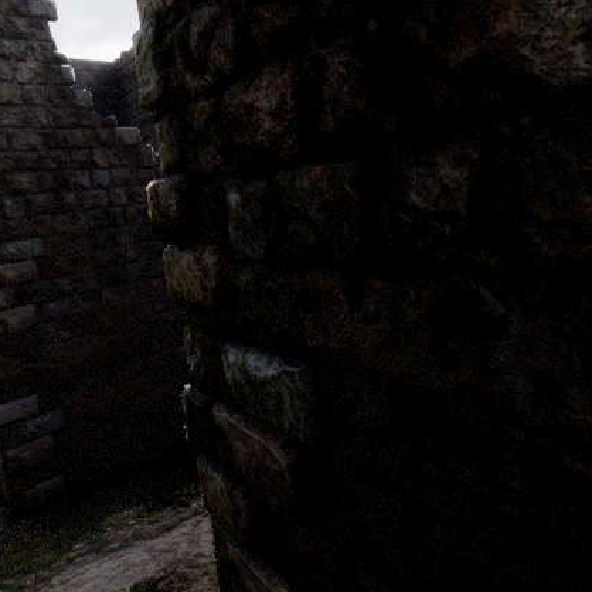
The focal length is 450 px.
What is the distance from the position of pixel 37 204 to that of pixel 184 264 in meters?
7.34

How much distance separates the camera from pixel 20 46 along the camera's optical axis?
303 inches

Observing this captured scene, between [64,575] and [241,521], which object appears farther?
[64,575]

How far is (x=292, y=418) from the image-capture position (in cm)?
205

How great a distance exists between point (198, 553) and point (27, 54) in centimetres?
923

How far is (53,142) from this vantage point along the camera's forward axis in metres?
8.31

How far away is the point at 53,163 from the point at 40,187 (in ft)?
1.76

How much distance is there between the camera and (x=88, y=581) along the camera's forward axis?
23.3ft

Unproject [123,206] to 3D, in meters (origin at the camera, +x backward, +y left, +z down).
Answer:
(-9.40, 3.71, -1.96)

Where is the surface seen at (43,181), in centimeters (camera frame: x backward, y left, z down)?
(-829, 488, -222)

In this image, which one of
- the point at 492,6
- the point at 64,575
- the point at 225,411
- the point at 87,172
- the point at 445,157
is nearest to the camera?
the point at 492,6

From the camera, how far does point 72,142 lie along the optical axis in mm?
8544

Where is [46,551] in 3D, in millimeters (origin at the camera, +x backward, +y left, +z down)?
(-7738, 4031, 4020)

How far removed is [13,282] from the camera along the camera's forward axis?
8150 mm

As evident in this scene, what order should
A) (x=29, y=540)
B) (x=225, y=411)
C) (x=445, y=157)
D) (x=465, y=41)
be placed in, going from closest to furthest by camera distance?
(x=465, y=41)
(x=445, y=157)
(x=225, y=411)
(x=29, y=540)

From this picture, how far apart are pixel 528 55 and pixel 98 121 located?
377 inches

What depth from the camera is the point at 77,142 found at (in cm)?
860

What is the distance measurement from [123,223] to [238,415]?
8045mm

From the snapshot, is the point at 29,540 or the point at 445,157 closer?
the point at 445,157

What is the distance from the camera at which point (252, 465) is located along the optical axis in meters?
2.43

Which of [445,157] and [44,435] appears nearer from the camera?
[445,157]

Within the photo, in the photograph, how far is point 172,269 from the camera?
271 cm

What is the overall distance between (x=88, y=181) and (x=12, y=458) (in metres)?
5.35
